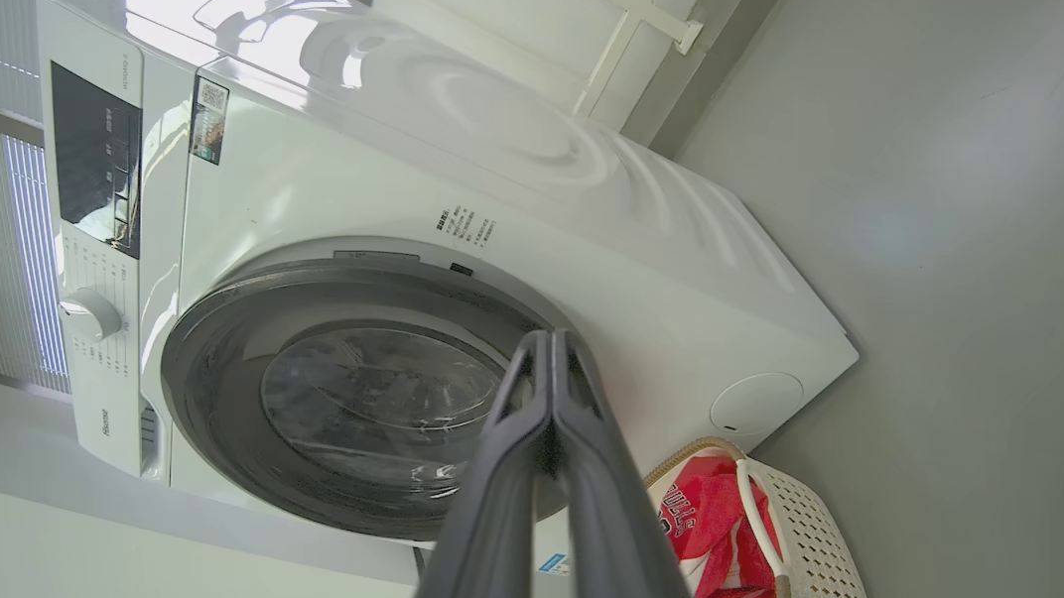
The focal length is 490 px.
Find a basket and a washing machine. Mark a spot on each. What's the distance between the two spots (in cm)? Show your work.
Basket: at (820, 595), depth ≈ 44.5 cm
Washing machine: at (339, 213), depth ≈ 46.9 cm
Difference across the image ≈ 58.0 cm
Depth difference = 46.9 - 44.5 = 2.4 cm
Distance = sqrt(difference across the image^2 + depth difference^2) = sqrt(58.0^2 + 2.4^2) = 58.0 cm
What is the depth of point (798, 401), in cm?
62.8
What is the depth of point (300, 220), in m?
0.474
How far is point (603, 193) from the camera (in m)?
0.610
